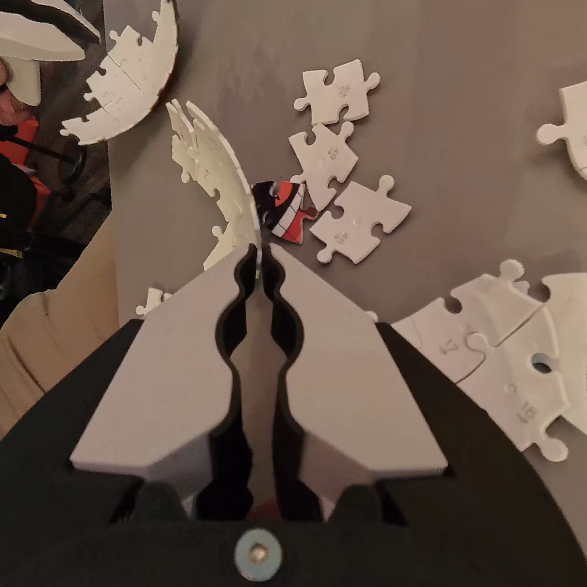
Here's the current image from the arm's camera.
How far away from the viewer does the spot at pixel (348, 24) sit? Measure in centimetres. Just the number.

17.2

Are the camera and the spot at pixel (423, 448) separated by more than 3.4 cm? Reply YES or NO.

YES

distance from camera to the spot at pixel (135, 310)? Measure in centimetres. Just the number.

23.3

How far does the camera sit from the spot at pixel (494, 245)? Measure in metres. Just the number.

0.129

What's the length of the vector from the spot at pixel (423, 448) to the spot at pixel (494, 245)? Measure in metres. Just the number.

0.083

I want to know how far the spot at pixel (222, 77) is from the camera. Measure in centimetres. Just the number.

21.6

